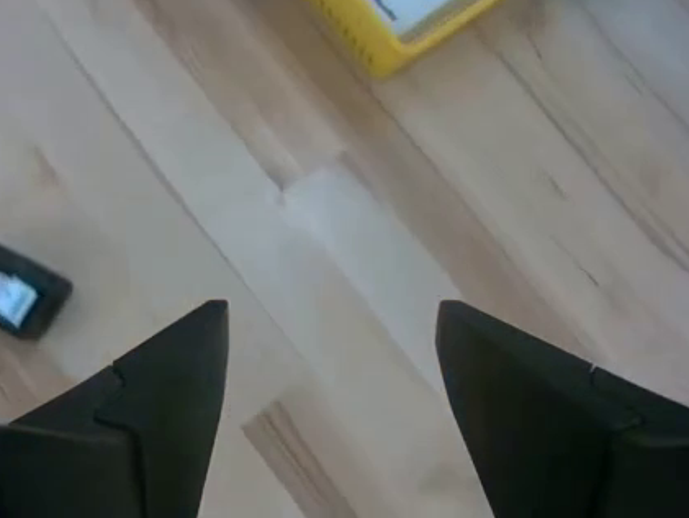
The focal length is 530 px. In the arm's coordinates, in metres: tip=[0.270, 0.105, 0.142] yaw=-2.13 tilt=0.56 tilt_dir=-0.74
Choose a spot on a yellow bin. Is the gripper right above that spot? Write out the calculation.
Yellow bin: at (378, 49)
Spot straight below the gripper: (269, 327)
Error right in the picture ≈ 0.051 m
Error up in the picture ≈ 0.136 m
Picture right, in the arm's axes = (cos(yaw), sin(yaw)) = (cos(-2.13), sin(-2.13)) = (-0.531, -0.848)
Picture up, in the arm's axes = (-sin(yaw), cos(yaw)) = (0.848, -0.531)
Move = error right × picture right + error up × picture up = 0.051 × (-0.531, -0.848) + 0.136 × (0.848, -0.531) = (0.088, -0.115) m
New position = tip + move = (0.270, 0.105) + (0.088, -0.115) = (0.358, -0.010) m
Length of the move = √(0.088² + (-0.115)²) = 0.145 m
Lined up (within 0.02 m)? 0.145 ≥ 0.02, so no
